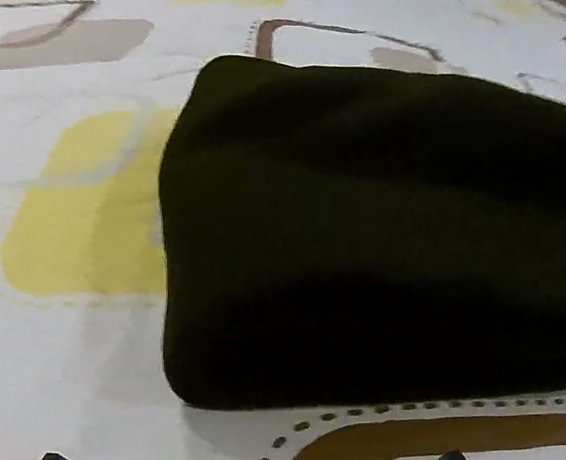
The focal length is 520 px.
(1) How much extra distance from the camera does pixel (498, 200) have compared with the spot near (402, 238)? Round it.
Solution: Around 5 cm.
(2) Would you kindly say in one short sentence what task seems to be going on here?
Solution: The task seems to involve handling or folding a dark piece of fabric.
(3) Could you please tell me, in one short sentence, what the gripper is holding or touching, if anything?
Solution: The gripper does not appear to be holding anything.
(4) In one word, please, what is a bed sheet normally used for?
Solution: Bedding
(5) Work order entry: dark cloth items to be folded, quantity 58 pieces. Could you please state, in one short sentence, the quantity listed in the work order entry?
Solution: The work order lists a quantity of 58 pieces.
